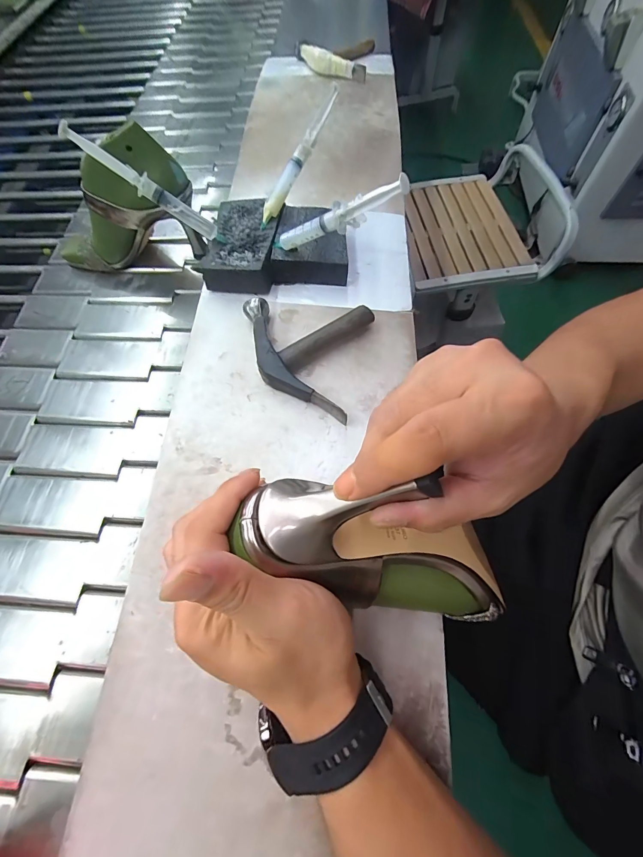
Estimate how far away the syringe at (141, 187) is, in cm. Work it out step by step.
Edges: (59, 123), (219, 239)
True size ≈ 20.9 cm
Size in the image = sqrt((219 - 59)^2 + (239 - 123)^2) = 198 px
Focal length ≈ 340 px
Distance from the camera = focal length * true size / size in the image = 340 * 20.9 / 198 = 35.9 cm
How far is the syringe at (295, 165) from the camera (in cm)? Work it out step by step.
Edges: (338, 91), (262, 225)
True size ≈ 17.8 cm
Size in the image = sqrt((338 - 262)^2 + (225 - 91)^2) = 154 px
Distance from the camera = focal length * true size / size in the image = 340 * 17.8 / 154 = 39.3 cm
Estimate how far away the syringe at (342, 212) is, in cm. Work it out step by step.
Edges: (277, 248), (409, 182)
True size ≈ 14.4 cm
Size in the image = sqrt((409 - 277)^2 + (248 - 182)^2) = 148 px
Distance from the camera = focal length * true size / size in the image = 340 * 14.4 / 148 = 33.1 cm
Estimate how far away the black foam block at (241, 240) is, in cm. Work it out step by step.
Edges: (235, 200), (235, 293)
True size ≈ 11.5 cm
Size in the image = 293 - 200 = 93 px
Distance from the camera = focal length * true size / size in the image = 340 * 11.5 / 93 = 42.0 cm
